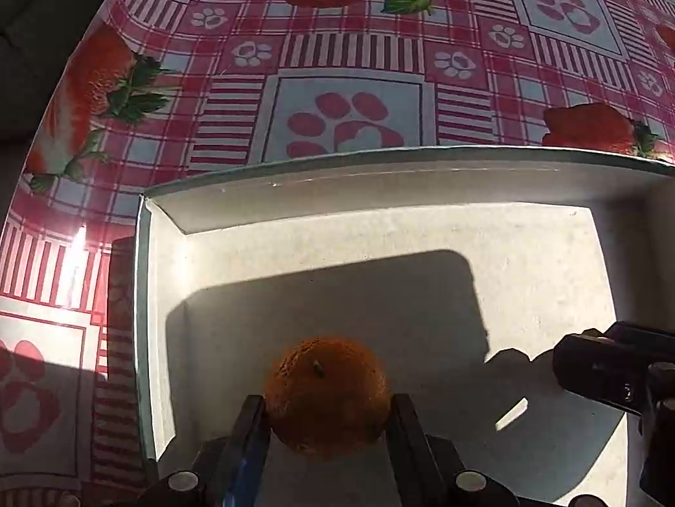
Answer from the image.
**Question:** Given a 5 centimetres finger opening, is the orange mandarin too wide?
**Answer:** No.

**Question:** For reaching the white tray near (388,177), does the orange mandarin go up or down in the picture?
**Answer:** Up.

